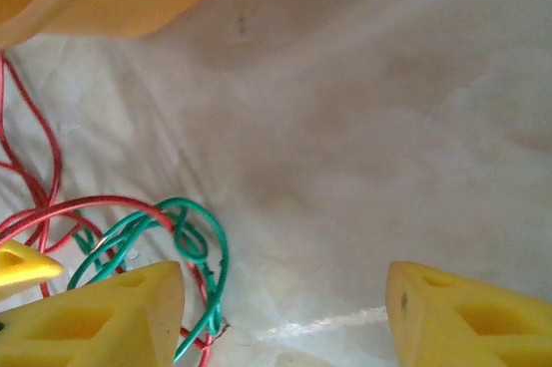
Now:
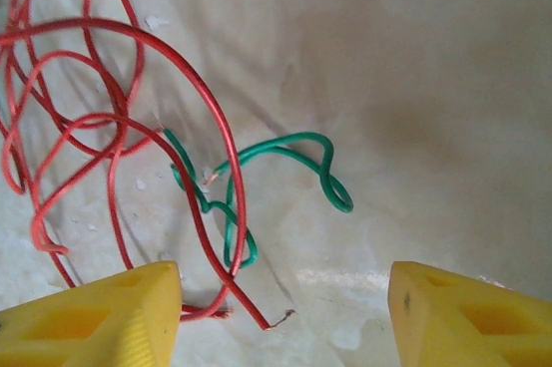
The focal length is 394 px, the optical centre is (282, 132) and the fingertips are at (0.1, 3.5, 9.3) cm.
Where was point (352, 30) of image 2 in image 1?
[220, 118]
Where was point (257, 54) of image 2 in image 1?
[151, 146]
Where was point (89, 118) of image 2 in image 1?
[12, 218]
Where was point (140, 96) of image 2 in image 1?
[60, 193]
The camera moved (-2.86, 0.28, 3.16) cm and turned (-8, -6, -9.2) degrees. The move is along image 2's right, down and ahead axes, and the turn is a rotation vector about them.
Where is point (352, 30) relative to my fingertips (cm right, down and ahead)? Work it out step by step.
Match in image 1: (220, 118)
Lens distortion: small
With the camera's turn undone = (220, 118) rotated by (8, 6, 9.2) degrees = (268, 56)
Disparity in x = 268 - 352 = -84 px
Pixels from centre = 268 - 282 = -14 px
Depth = (focal length · move right - pixels from centre · move ahead) / disparity = (394 · (-2.86) - (-14) · 3.16) / (-84) = (-1126.84 - (-44.24)) / (-84) = -1082.6 / (-84) = 12.9 cm
Right of the camera = (x - centre x) · depth / focal length = (352 - 282) · 12.9 / 394 = 2.3 cm
Down from the camera = (y - centre y) · depth / focal length = (30 - 132) · 12.9 / 394 = -3.3 cm
Offset = (right, down, depth) - fingertips = (2.3, -3.3, 12.9) - (0.1, 3.5, 9.3) = (2.2, -6.8, 3.6) cm
Would the fingertips close on that exact spot? no
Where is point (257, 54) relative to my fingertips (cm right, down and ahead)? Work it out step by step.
Match in image 1: (151, 146)
Lens distortion: small
With the camera's turn undone = (151, 146) rotated by (8, 6, 9.2) degrees = (198, 74)
Disparity in x = 198 - 257 = -59 px
Pixels from centre = 198 - 282 = -84 px
Depth = (focal length · move right - pixels from centre · move ahead) / disparity = (394 · (-2.86) - (-84) · 3.16) / (-59) = (-1126.84 - (-265.44)) / (-59) = -861.4 / (-59) = 14.6 cm
Right of the camera = (x - centre x) · depth / focal length = (257 - 282) · 14.6 / 394 = -0.9 cm
Down from the camera = (y - centre y) · depth / focal length = (54 - 132) · 14.6 / 394 = -2.9 cm
Offset = (right, down, depth) - fingertips = (-0.9, -2.9, 14.6) - (0.1, 3.5, 9.3) = (-1.0, -6.4, 5.3) cm
Would the fingertips close on that exact spot? no
